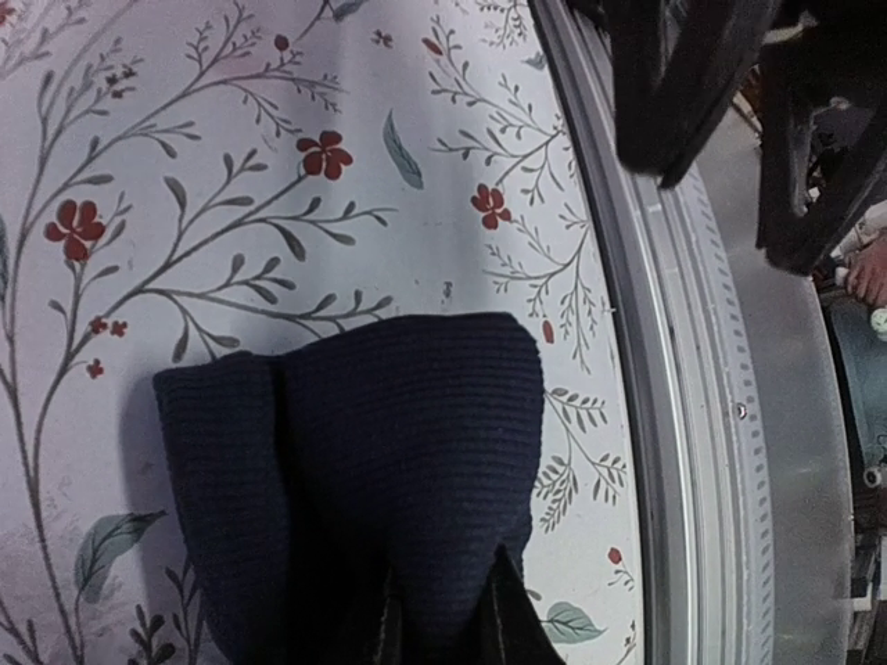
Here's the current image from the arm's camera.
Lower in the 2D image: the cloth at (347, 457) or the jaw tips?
the jaw tips
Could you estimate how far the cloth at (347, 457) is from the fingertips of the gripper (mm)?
34
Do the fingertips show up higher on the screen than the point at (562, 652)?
yes
